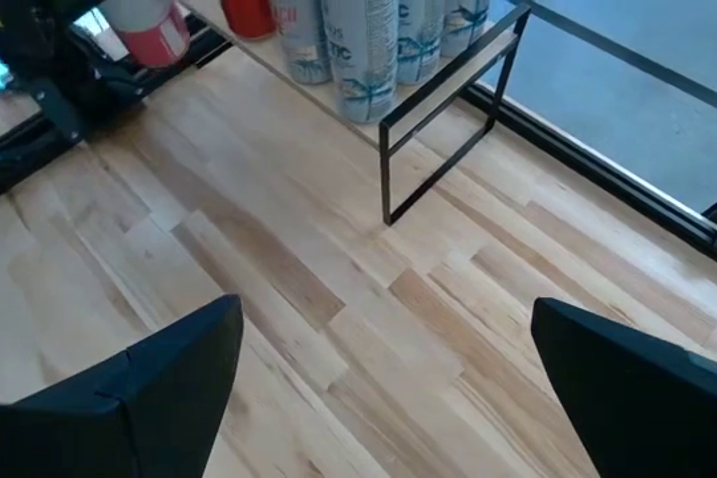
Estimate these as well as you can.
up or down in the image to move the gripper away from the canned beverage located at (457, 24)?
down
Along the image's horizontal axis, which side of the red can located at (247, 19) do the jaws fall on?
right
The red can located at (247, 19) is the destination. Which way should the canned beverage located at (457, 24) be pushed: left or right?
left
